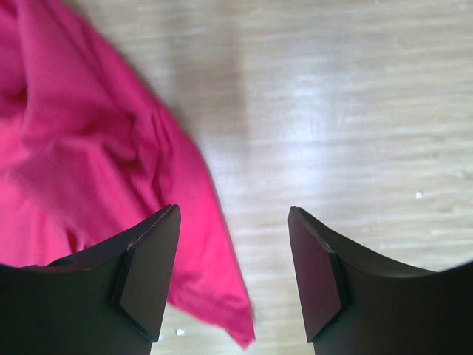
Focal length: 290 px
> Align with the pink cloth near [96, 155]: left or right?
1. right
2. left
2.
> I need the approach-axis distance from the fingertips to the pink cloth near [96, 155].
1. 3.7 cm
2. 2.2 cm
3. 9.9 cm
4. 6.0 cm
4.
